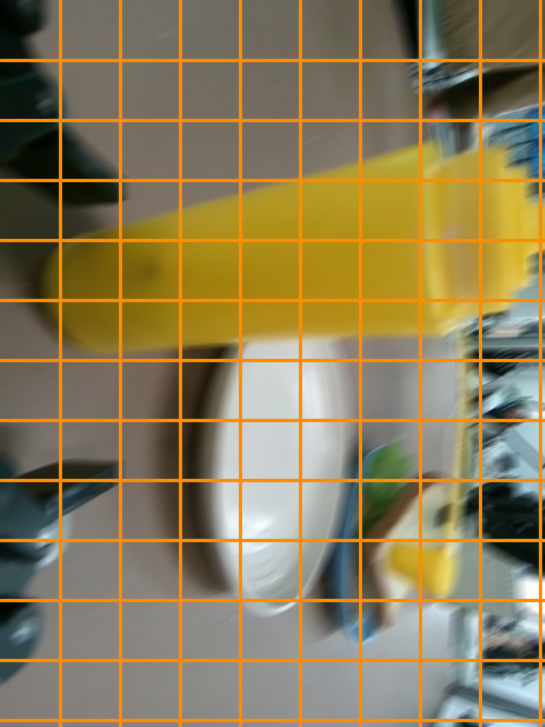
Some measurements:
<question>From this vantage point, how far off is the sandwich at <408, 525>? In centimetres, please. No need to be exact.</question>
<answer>approximately 42 centimetres</answer>
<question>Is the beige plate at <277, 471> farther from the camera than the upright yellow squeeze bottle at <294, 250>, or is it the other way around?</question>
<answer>the beige plate</answer>
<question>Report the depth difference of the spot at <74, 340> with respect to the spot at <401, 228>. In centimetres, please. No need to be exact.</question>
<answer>approximately 7 centimetres</answer>
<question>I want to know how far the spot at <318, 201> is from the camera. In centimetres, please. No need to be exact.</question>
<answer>approximately 11 centimetres</answer>
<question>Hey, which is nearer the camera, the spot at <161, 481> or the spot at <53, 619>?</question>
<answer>the spot at <53, 619></answer>
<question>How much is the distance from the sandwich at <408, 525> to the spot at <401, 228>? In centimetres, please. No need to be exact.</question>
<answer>approximately 39 centimetres</answer>
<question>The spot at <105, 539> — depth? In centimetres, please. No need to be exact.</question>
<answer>approximately 18 centimetres</answer>
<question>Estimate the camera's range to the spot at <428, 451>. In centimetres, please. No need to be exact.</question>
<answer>approximately 94 centimetres</answer>
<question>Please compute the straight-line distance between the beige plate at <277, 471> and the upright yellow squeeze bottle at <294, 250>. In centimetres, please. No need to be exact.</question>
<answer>approximately 23 centimetres</answer>
